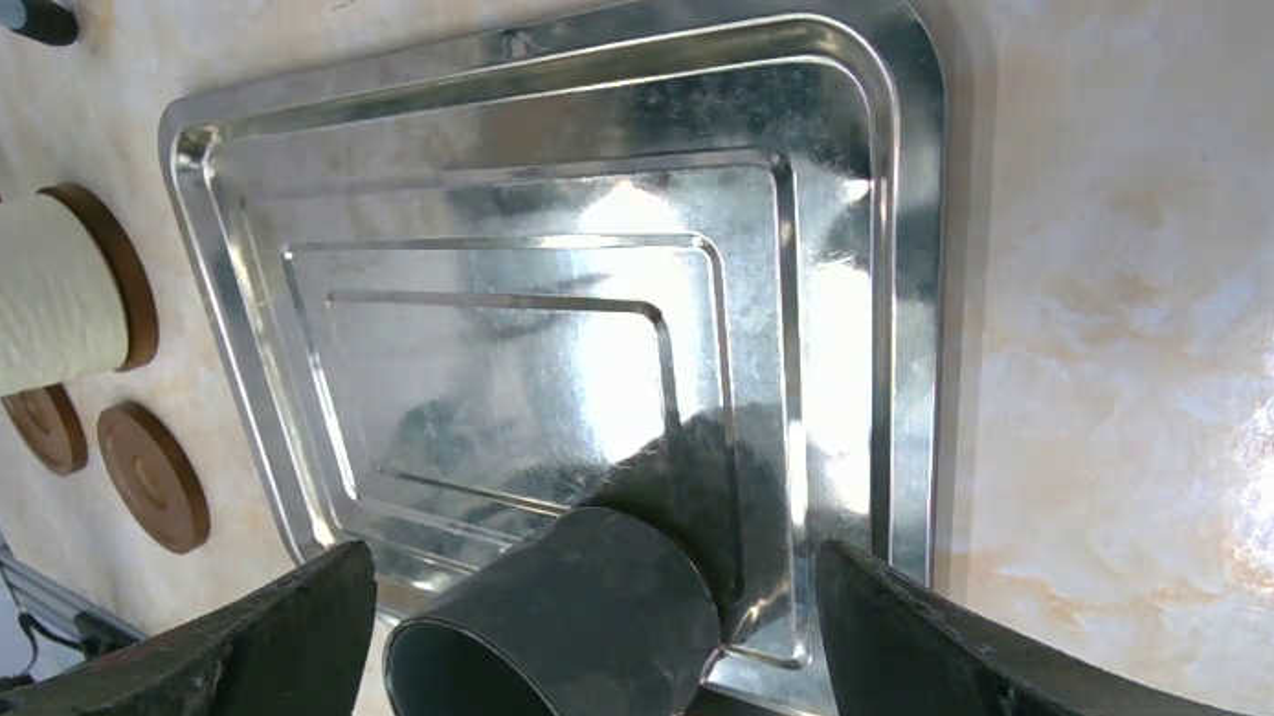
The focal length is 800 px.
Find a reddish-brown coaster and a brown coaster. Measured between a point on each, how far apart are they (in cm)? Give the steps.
Reddish-brown coaster: at (72, 193), depth ≈ 43.5 cm
Brown coaster: at (153, 476), depth ≈ 52.6 cm
Difference across the image ≈ 16.0 cm
Depth difference = 52.6 - 43.5 = 9.1 cm
Straight-line distance = √(difference across the image² + depth difference²) = √(16.0² + 9.1²) = 18.4 cm
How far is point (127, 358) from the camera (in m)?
0.463
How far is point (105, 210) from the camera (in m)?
0.433
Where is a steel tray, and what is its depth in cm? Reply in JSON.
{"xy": [564, 234], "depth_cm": 26.5}
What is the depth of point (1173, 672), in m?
0.210
